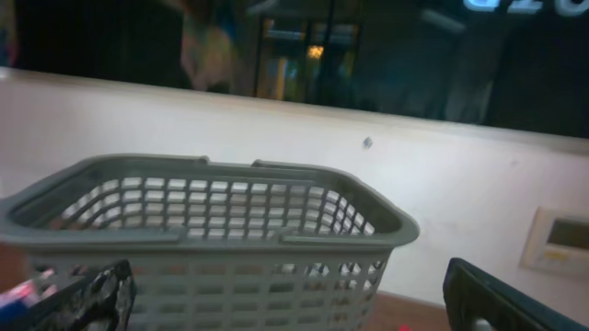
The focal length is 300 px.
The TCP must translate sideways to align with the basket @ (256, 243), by 0.034 metres to the left.
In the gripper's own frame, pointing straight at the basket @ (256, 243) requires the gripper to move down.
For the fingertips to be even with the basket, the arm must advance 0.149 metres.
